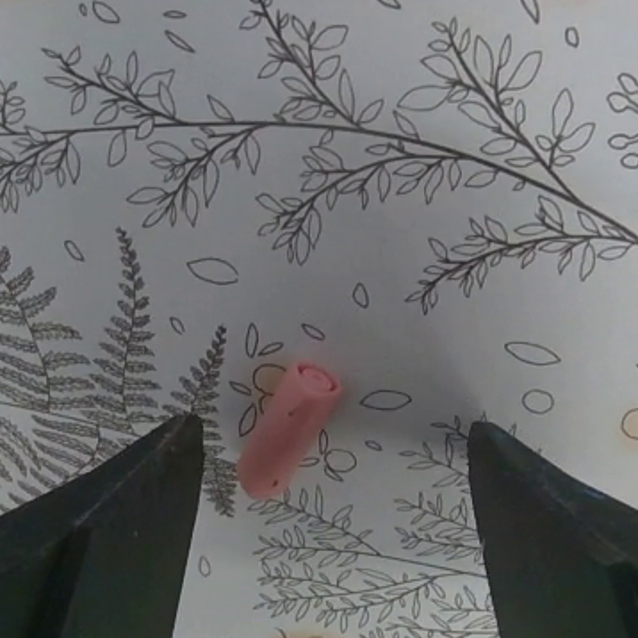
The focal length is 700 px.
Please check if the pink cap seen at <305, 398>'s width goes beyond 30 mm.
A) Yes B) No
Answer: B) No
From where this photo was taken, how far away is the pink cap seen at <305, 398>?
A) 67 mm B) 147 mm C) 100 mm D) 46 mm
Answer: B) 147 mm
